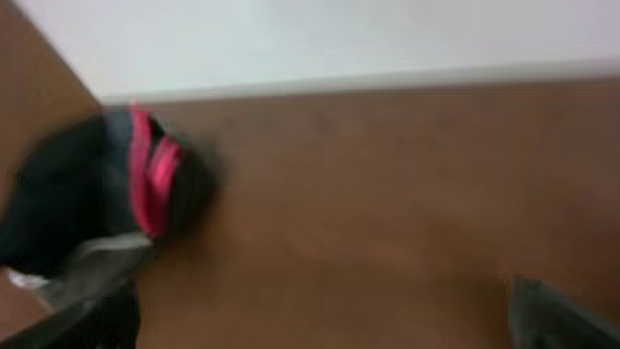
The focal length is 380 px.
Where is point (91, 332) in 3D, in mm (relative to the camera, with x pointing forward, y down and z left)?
(78, 32, 45)

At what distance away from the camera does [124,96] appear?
3.166ft

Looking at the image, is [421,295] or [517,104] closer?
[421,295]

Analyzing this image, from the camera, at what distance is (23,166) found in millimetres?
494

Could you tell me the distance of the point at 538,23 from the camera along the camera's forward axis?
0.481 m

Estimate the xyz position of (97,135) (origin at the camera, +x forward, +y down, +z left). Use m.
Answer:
(0.507, -0.052, 0.285)

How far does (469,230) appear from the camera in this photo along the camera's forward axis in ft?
1.269

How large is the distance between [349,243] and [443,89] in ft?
0.974

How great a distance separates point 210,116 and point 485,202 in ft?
1.767

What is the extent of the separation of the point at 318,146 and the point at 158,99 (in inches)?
19.73

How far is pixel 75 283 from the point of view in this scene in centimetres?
47.0

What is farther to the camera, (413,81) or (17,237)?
(413,81)

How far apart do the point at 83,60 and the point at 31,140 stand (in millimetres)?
224

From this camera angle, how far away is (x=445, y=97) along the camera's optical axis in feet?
1.805

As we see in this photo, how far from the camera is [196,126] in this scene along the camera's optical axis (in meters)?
0.734

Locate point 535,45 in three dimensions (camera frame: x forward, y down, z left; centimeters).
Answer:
(50.4, -17.8, -31.1)

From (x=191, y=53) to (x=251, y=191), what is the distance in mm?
382

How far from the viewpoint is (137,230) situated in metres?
0.465

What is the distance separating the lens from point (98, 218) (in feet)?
1.491

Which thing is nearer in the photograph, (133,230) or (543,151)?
(543,151)

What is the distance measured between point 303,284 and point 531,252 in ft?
0.754

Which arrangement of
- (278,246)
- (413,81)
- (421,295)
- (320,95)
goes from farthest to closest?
(320,95), (413,81), (278,246), (421,295)

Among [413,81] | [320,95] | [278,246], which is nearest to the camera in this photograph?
[278,246]
